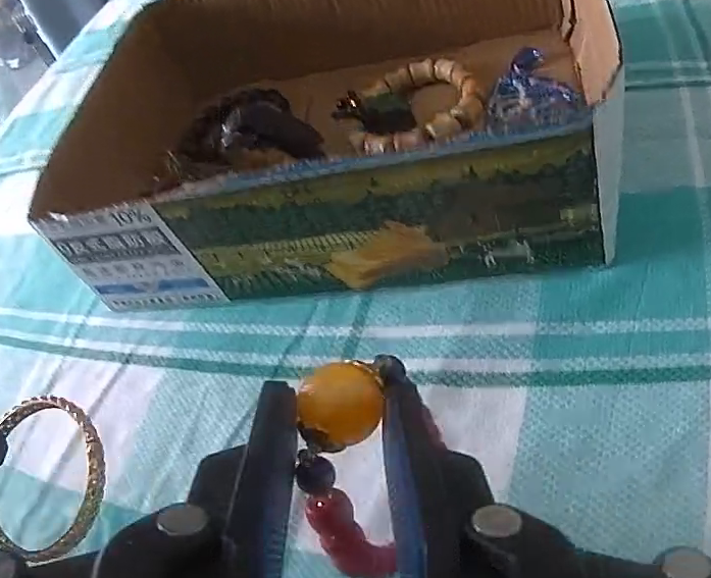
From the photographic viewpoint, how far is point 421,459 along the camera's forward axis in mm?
98

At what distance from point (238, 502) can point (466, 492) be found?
3.4 centimetres

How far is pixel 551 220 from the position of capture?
0.787 feet

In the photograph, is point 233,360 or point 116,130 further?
point 116,130

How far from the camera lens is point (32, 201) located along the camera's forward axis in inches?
11.96

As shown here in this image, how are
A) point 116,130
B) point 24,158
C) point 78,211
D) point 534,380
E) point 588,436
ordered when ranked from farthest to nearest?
1. point 24,158
2. point 116,130
3. point 78,211
4. point 534,380
5. point 588,436

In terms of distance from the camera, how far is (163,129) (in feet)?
1.367

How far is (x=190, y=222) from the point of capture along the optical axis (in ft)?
0.884

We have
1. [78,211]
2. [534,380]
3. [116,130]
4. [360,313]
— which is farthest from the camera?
[116,130]

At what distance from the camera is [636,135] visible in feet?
0.974

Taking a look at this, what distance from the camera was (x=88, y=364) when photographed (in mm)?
332

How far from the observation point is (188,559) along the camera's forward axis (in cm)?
7.5

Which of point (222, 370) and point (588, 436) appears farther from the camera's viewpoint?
point (222, 370)

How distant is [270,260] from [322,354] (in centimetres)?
4.9

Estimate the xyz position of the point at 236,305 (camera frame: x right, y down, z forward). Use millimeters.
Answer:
(-62, 9, 322)

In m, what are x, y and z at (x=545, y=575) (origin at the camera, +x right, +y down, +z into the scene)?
(0.024, 0.036, 0.070)

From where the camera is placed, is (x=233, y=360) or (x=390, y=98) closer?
(x=233, y=360)

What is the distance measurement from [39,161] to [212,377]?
343 mm

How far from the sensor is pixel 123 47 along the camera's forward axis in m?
0.381

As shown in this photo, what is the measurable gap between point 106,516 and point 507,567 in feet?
0.808

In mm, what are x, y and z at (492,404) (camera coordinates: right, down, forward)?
(54, 46, 243)

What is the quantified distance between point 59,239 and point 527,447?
0.800 feet

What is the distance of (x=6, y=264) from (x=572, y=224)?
400mm
